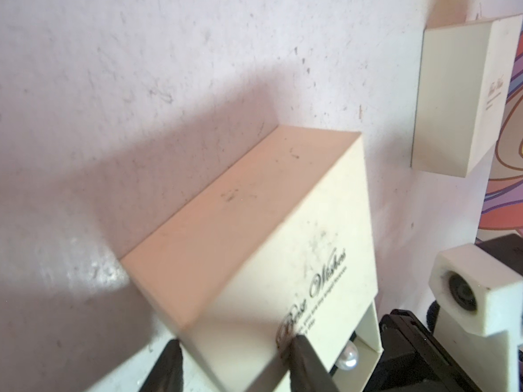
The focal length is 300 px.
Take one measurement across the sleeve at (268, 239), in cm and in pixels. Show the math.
Physical size ≈ 8.1 cm
Edges: (217, 178), (350, 336)
Apparent size = √((350 - 217)² + (336 - 178)²) = 207 px
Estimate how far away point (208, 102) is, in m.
0.096
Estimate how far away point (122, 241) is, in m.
0.088
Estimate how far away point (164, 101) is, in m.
0.086
